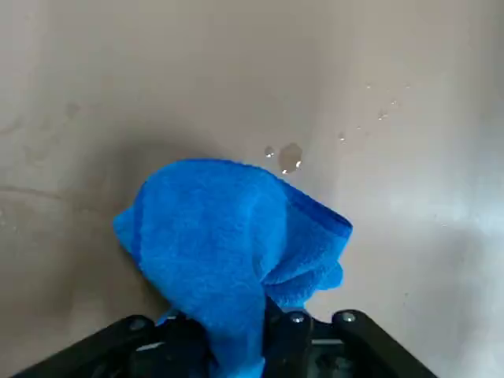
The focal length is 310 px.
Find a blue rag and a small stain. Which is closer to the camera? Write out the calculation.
Blue rag: at (219, 232), depth ≈ 11.4 cm
Small stain: at (291, 153), depth ≈ 18.5 cm
Depths: 11.4 < 18.5
Closer: blue rag
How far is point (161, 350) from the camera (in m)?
0.083
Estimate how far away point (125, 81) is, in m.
0.129
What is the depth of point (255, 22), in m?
0.161
